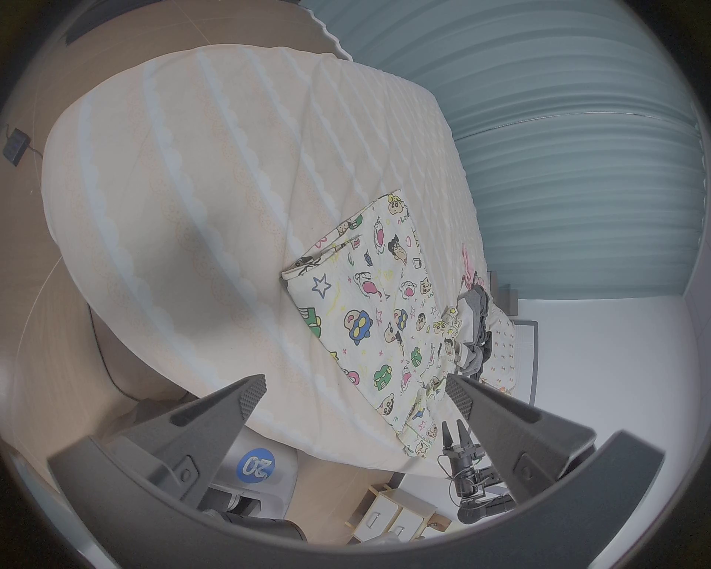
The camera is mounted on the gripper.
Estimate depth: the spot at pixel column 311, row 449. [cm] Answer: Maybe 22.7 centimetres.
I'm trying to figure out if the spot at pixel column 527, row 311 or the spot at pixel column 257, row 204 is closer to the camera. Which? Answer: The spot at pixel column 257, row 204, by the look of it.
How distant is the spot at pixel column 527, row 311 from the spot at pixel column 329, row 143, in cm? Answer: The distance is about 226.8 centimetres.
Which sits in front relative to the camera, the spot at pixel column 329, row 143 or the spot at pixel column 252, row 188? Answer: The closer one is the spot at pixel column 252, row 188.
